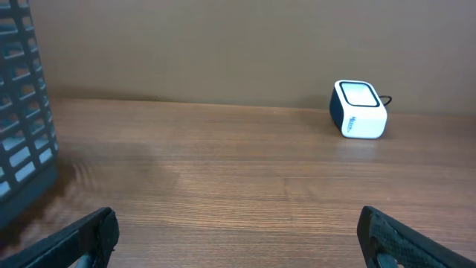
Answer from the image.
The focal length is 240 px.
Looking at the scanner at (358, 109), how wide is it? 11.8 cm
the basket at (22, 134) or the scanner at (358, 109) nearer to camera the basket
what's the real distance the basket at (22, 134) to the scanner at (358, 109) 53.5 cm
